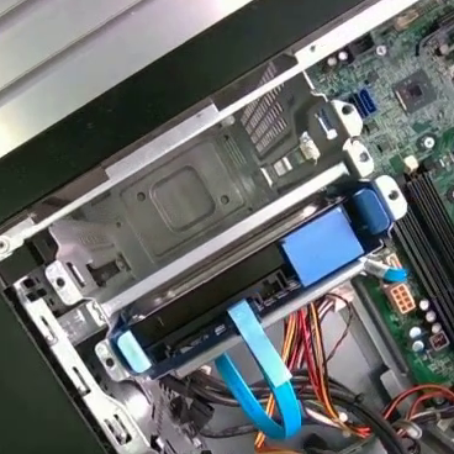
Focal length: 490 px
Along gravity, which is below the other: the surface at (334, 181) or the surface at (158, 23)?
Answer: The surface at (158, 23).
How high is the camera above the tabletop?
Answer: 34.8 centimetres.
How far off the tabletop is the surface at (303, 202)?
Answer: 15.0 centimetres.
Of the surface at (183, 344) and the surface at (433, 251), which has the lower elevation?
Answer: The surface at (433, 251).
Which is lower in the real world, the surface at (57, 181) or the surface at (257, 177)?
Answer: The surface at (257, 177).
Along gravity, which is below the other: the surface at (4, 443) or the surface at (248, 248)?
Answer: The surface at (248, 248).
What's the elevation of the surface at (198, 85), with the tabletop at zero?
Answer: 17.5 centimetres.
